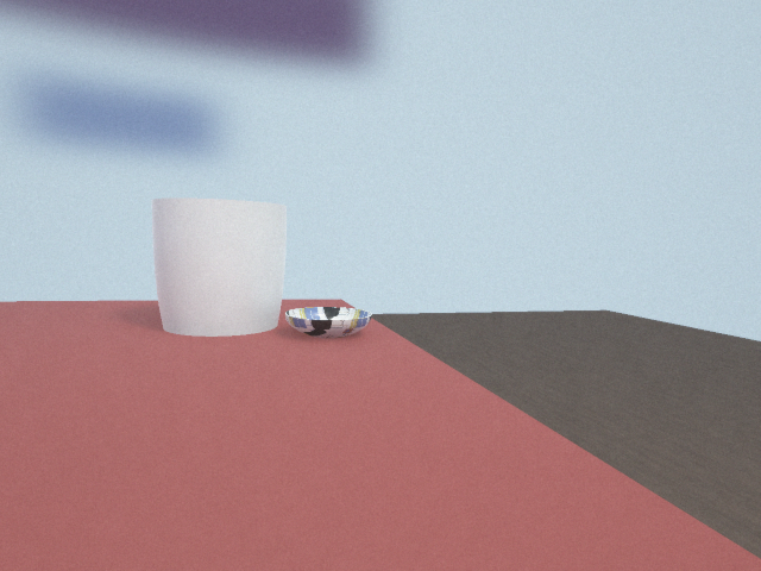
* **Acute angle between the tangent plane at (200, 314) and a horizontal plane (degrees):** 82 deg
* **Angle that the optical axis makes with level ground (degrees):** 5 deg
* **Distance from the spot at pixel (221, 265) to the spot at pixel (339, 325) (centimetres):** 13 cm
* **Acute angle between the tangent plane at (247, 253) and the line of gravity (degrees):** 2 deg
